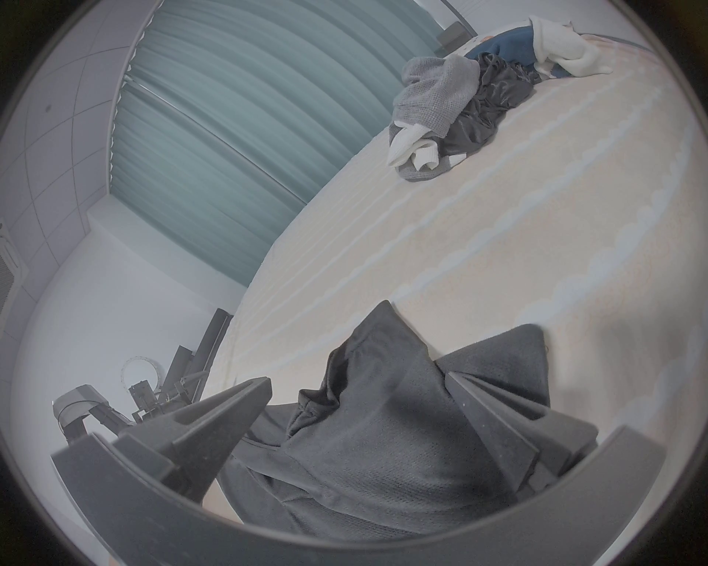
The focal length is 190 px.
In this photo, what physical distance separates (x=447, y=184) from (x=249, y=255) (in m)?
2.31

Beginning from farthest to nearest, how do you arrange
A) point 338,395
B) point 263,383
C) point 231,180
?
point 231,180, point 338,395, point 263,383

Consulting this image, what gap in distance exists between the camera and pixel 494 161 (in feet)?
0.54

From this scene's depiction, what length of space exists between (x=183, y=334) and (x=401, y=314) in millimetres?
2693

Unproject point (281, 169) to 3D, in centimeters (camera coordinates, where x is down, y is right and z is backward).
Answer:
(-92.2, -58.6, -136.5)

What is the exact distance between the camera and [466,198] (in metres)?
0.17

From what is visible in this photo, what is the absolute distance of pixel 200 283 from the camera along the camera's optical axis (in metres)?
2.03

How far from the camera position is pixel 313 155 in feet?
4.21

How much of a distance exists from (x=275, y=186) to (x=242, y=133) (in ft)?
1.73

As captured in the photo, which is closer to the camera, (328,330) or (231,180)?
(328,330)

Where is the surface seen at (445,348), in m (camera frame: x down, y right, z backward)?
(0.044, 0.063, -0.118)

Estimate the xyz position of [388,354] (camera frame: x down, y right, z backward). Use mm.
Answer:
(58, 28, -148)

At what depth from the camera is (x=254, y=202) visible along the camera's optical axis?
5.169 feet

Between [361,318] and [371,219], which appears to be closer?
[361,318]

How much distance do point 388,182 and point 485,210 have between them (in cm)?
25.5

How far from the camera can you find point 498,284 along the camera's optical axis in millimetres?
111

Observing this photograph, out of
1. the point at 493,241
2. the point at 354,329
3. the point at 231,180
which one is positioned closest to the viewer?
the point at 493,241

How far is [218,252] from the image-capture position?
2.03 meters

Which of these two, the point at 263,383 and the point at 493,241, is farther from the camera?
the point at 493,241

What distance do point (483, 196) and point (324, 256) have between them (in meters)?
0.30

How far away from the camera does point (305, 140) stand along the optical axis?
1.20 m

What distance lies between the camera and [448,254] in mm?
159

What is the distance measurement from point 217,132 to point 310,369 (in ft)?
6.23
